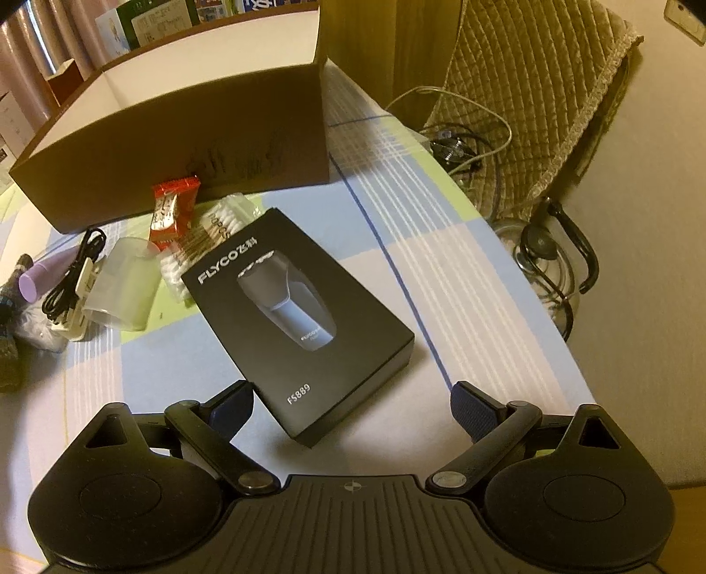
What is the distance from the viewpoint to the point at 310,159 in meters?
0.249

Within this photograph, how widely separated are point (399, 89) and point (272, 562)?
974 mm

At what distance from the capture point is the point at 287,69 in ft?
0.568

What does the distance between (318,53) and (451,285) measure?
0.642 ft

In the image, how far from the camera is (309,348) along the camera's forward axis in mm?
159

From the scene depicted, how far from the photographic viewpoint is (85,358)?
209mm

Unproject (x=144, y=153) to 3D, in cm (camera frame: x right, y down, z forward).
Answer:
(-17.3, -12.6, 21.3)

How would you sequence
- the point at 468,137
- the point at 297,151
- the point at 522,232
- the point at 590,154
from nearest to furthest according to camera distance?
1. the point at 297,151
2. the point at 522,232
3. the point at 590,154
4. the point at 468,137

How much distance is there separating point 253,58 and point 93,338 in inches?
15.40

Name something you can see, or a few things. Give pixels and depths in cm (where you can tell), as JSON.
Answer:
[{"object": "translucent cup", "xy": [123, 291], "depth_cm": 21.3}, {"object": "cotton swab pack", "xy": [212, 238]}, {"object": "kettle", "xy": [551, 261], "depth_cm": 37.8}, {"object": "red packet", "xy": [172, 212], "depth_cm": 23.7}, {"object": "quilted chair", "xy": [529, 88], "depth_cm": 48.6}, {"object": "black FLYCO shaver box", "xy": [300, 318], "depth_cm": 16.8}]

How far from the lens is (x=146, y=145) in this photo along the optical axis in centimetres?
20.7

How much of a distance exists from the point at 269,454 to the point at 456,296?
6.27 inches

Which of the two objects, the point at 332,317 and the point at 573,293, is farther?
the point at 573,293

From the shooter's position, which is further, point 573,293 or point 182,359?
point 573,293

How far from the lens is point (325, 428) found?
0.153 metres

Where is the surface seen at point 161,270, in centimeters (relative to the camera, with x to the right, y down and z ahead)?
(-14.4, -2.6, 21.8)

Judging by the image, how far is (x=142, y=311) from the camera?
0.223 meters

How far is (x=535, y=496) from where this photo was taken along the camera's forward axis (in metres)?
0.047
